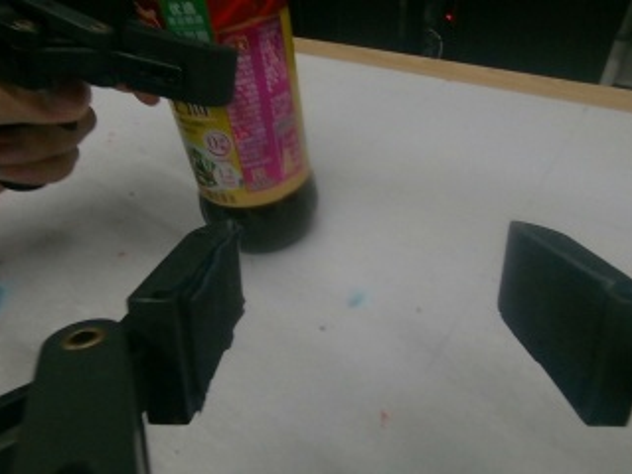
Do you see a bottle anywhere? (yes/no)
Yes
Hey, which is nearer the camera, the spot at (x=518, y=388) or the spot at (x=423, y=107)? Reply in plain English.
The spot at (x=518, y=388) is closer.
Determine whether the spot at (x=295, y=155) is positioned at a distance of less than 10 cm from the camera. (yes/no)
No
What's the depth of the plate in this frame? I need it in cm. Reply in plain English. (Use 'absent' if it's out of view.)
absent
